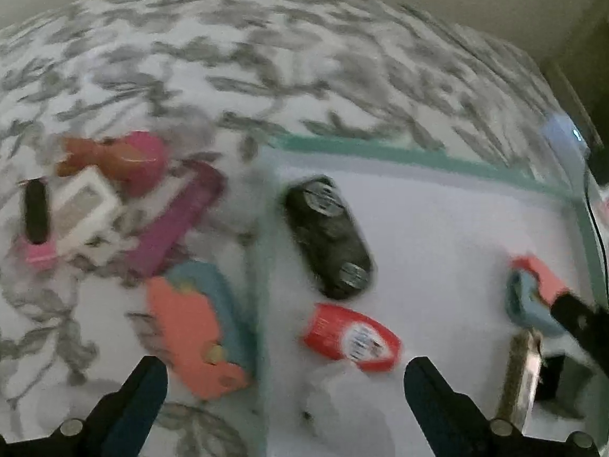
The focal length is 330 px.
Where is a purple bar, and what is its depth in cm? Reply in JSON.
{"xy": [179, 221], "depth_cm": 18.1}
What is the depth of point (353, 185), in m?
0.202
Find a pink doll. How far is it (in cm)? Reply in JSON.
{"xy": [126, 157], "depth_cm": 15.9}
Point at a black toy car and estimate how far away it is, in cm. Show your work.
Pixel: (330, 236)
Endpoints: (301, 181), (355, 296)
Size in pixels = √((355 − 301)² + (296 − 181)²) = 127 px
Actual size ≈ 6.8 cm
Depth = focal length × actual size ÷ size in pixels = 330 × 6.8 ÷ 127 = 17.7 cm
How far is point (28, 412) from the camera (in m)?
0.145
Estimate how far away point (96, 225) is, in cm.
16.3
